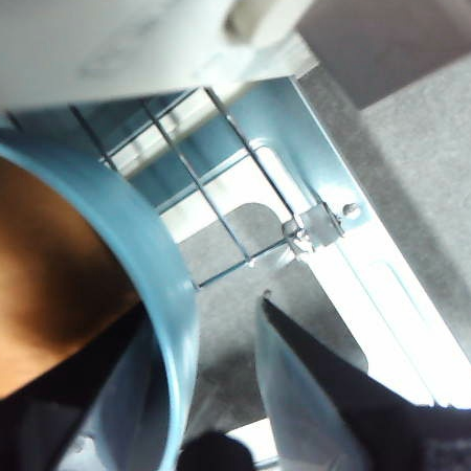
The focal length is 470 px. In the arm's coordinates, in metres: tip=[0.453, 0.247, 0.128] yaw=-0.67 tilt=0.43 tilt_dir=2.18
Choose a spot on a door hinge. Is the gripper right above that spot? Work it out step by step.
Door hinge: pixel (316, 225)
Going straight down, the gripper lands at: (208, 309)
Error right in the picture ≈ 0.017 m
Error up in the picture ≈ 0.012 m
Picture right, in the arm's axes = (cos(yaw), sin(yaw)) = (cos(-0.67), sin(-0.67)) = (0.784, -0.621)
Picture up, in the arm's axes = (-sin(yaw), cos(yaw)) = (0.621, 0.784)
Move = error right · picture right + error up · picture up = 0.017 · (0.784, -0.621) + 0.012 · (0.621, 0.784) = (0.021, -0.001) m
Goal = tip + move = (0.453, 0.247) + (0.021, -0.001) = (0.474, 0.246) m
Length of the move = √(0.021² + (-0.001)²) = 0.021 m
Lined up (within 0.02 m)? 0.021 ≥ 0.02, so no
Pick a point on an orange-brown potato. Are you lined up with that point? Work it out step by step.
Orange-brown potato: pixel (3, 272)
Going straight down, the gripper lands at: (208, 309)
Error right in the picture ≈ -0.039 m
Error up in the picture ≈ 0.017 m
Picture right, in the arm's axes = (cos(yaw), sin(yaw)) = (cos(-0.67), sin(-0.67)) = (0.784, -0.621)
Picture up, in the arm's axes = (-sin(yaw), cos(yaw)) = (0.621, 0.784)
Move = error right · picture right + error up · picture up = -0.039 · (0.784, -0.621) + 0.017 · (0.621, 0.784) = (-0.020, 0.038) m
Goal = tip + move = (0.453, 0.247) + (-0.020, 0.038) = (0.433, 0.285) m
Length of the move = √((-0.020)² + 0.038²) = 0.043 m
Lined up (within 0.02 m)? 0.043 ≥ 0.02, so no
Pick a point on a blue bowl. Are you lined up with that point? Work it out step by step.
Blue bowl: pixel (150, 272)
Going straight down, the gripper lands at: (208, 309)
Error right in the picture ≈ -0.003 m
Error up in the picture ≈ 0.021 m
Picture right, in the arm's axes = (cos(yaw), sin(yaw)) = (cos(-0.67), sin(-0.67)) = (0.784, -0.621)
Picture up, in the arm's axes = (-sin(yaw), cos(yaw)) = (0.621, 0.784)
Move = error right · picture right + error up · picture up = -0.003 · (0.784, -0.621) + 0.021 · (0.621, 0.784) = (0.011, 0.018) m
Goal = tip + move = (0.453, 0.247) + (0.011, 0.018) = (0.464, 0.265) m
Length of the move = √(0.011² + 0.018²) = 0.021 m
Lined up (within 0.02 m)? 0.021 ≥ 0.02, so no
